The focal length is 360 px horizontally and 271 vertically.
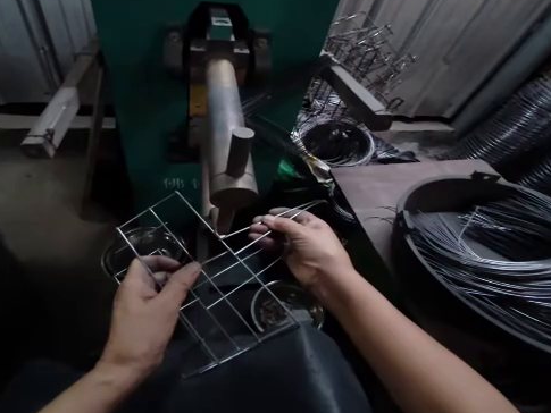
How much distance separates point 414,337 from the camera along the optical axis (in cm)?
34.3

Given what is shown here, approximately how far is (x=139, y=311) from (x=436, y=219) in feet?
1.965

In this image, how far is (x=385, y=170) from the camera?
899 mm

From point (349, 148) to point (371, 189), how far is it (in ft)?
1.238

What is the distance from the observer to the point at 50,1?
86.6 centimetres

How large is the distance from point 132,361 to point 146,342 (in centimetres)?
1.9

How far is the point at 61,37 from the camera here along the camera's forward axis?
0.983m

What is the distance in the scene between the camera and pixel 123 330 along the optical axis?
0.327m

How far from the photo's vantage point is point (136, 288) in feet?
1.137

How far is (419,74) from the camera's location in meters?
1.371

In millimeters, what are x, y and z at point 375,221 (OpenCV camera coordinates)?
(199, 32, 752)

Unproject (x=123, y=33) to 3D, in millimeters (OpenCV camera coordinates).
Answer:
(-222, -334, 459)

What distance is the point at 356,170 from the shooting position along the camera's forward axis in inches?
35.27

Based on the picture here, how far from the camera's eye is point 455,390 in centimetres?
32.7

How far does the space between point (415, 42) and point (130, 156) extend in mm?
1175

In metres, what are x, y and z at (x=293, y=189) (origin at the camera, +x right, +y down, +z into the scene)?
(0.050, -0.066, 0.977)
